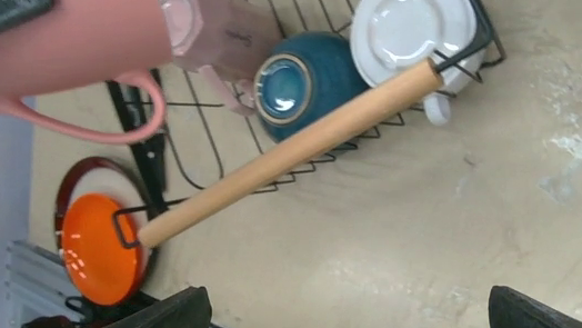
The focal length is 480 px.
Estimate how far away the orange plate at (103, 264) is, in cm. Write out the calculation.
Actual size ≈ 15.4 cm
Edge pixels: (76, 200), (122, 301)
Size in the image = √((122 − 76)² + (301 − 200)²) = 111 px
Depth = focal length × actual size / size in the image = 480 × 15.4 / 111 = 66.6 cm
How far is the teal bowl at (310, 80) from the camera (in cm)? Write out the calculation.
Actual size ≈ 9.6 cm
Edge pixels: (257, 106), (349, 51)
Size in the image = √((349 − 257)² + (106 − 51)²) = 107 px
Depth = focal length × actual size / size in the image = 480 × 9.6 / 107 = 43.1 cm
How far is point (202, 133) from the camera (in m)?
0.585
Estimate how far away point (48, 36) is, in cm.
21.4
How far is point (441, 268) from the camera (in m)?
0.460
